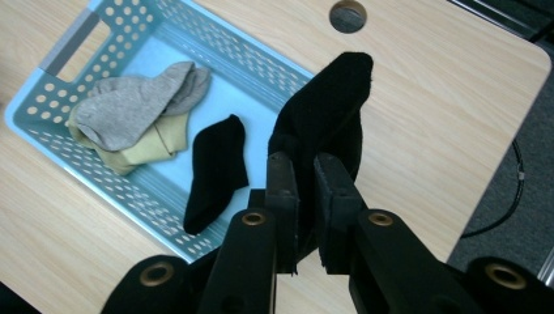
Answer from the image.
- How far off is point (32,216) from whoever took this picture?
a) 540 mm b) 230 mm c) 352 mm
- c
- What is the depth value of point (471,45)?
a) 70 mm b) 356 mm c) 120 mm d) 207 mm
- b
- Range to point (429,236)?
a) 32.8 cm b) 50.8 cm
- a
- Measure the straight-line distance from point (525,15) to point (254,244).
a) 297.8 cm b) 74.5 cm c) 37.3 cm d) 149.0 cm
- d
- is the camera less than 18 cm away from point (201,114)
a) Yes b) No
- b
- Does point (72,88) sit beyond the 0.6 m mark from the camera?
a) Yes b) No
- b
